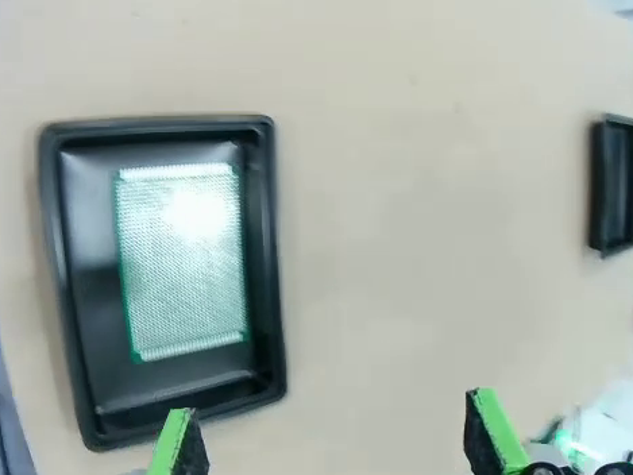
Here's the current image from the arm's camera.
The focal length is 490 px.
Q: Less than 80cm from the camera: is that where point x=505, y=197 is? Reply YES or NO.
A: YES
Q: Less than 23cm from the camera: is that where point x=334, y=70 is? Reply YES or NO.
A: NO
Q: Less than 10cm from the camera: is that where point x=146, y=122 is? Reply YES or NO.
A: NO
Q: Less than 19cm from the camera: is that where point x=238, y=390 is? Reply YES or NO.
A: NO
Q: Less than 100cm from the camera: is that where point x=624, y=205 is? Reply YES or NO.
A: YES
